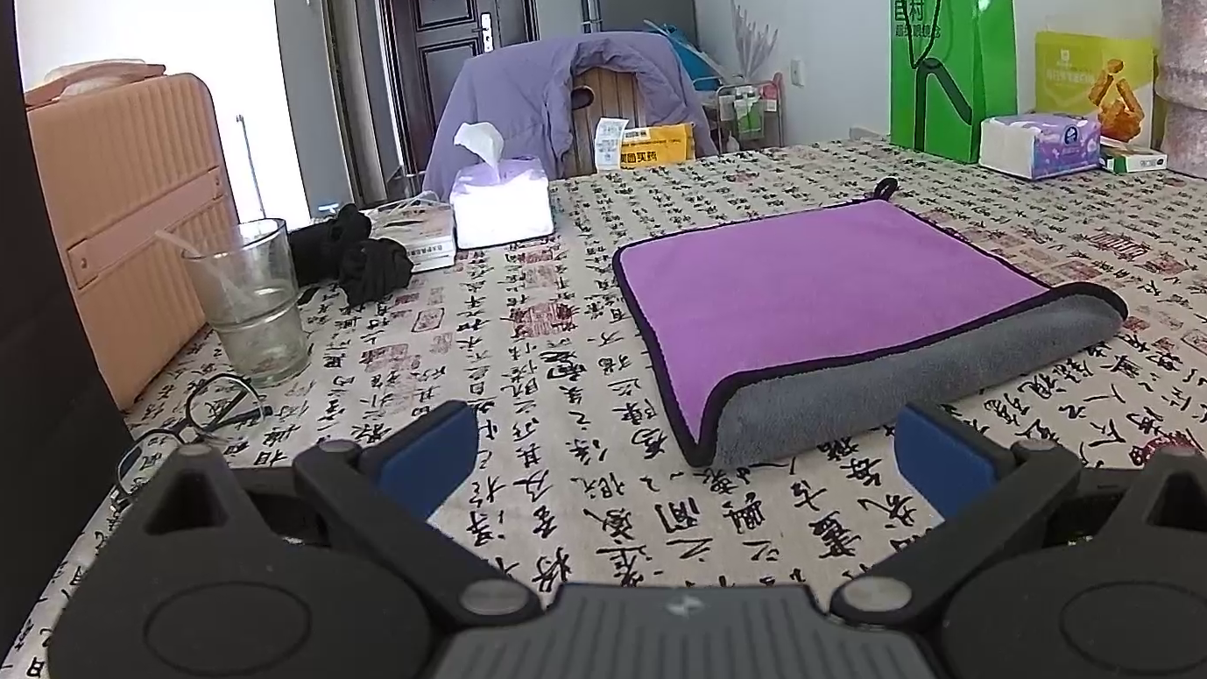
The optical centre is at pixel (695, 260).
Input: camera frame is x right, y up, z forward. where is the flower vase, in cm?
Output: [65.4, 20.8, 62.8]
